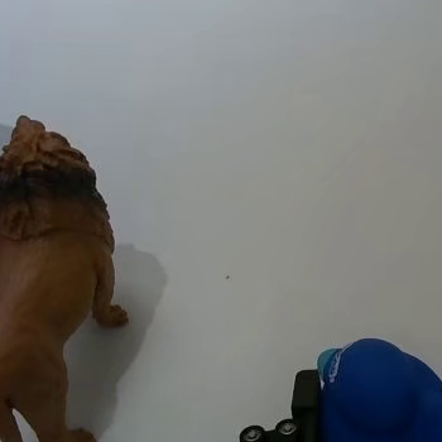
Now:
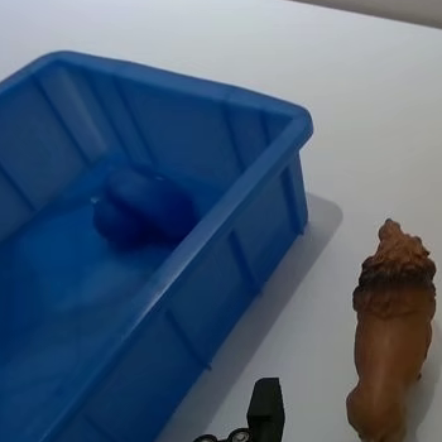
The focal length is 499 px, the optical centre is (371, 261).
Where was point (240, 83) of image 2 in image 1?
out of view
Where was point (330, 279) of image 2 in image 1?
hidden
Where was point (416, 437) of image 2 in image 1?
[114, 393]
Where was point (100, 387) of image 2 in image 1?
out of view
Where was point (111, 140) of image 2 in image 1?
out of view
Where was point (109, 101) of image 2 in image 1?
out of view
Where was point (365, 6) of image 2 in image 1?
out of view
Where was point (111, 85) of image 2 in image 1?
out of view
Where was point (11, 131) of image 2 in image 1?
out of view
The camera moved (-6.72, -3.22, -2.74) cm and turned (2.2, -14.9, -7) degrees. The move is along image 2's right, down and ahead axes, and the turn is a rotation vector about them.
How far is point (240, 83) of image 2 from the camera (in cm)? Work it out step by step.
Same point in image 1: out of view, so can't triangulate
Estimated depth ≈ 39.5 cm
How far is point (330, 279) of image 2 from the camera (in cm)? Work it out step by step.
Same point in image 1: hidden, so can't triangulate
Estimated depth ≈ 27.2 cm
